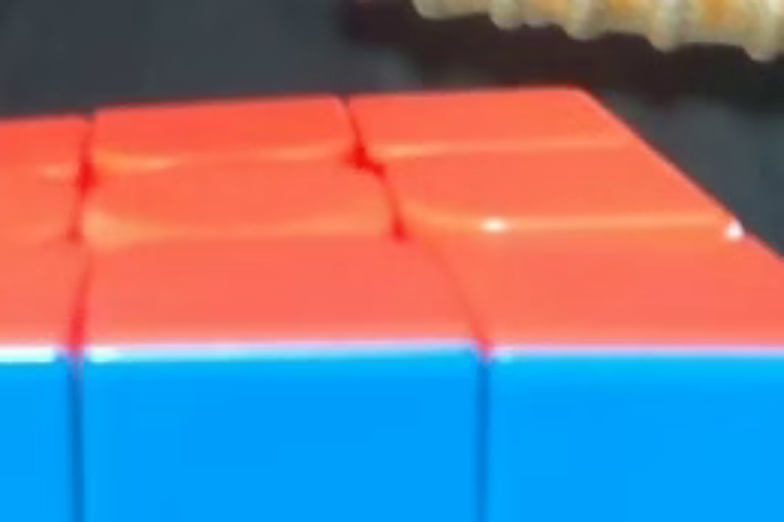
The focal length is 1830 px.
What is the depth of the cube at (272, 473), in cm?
8.9
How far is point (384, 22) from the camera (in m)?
0.397
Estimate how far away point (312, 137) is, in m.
0.128
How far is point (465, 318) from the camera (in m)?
0.090
